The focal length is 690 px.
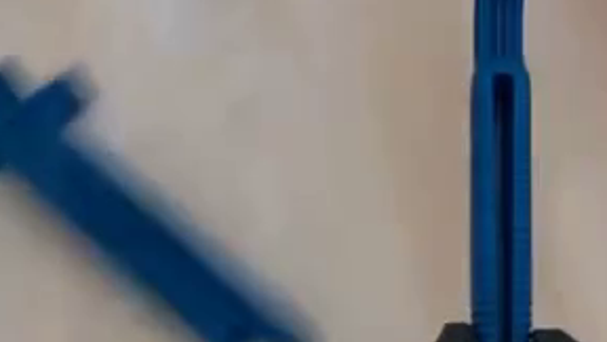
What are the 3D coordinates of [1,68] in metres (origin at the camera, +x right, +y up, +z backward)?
(-0.089, 0.030, -0.230)

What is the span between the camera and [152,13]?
0.798ft

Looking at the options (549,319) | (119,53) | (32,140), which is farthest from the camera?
(119,53)

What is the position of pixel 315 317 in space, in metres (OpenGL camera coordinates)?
(0.004, -0.040, -0.184)

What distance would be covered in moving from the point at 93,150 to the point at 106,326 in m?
0.055

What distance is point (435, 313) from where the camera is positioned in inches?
7.23

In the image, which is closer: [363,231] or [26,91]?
[363,231]

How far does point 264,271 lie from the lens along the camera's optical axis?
7.53 inches

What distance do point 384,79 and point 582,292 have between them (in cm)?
9.5

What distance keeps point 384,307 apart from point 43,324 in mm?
87

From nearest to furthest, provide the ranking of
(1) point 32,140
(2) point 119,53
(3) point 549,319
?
(3) point 549,319, (1) point 32,140, (2) point 119,53

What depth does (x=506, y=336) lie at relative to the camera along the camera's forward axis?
0.091 meters

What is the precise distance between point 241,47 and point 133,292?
0.090 meters

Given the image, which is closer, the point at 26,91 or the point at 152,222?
the point at 152,222

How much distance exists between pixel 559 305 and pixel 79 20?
0.581 ft

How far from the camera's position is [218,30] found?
0.786ft

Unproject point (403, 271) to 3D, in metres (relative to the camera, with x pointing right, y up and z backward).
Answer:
(0.029, -0.029, -0.191)

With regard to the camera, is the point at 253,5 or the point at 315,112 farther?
the point at 253,5

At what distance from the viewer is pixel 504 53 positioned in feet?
0.329

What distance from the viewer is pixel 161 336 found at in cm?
18.2

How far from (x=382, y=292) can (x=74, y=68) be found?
119 millimetres

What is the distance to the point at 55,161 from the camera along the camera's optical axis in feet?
0.685

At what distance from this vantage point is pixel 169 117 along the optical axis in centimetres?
22.0
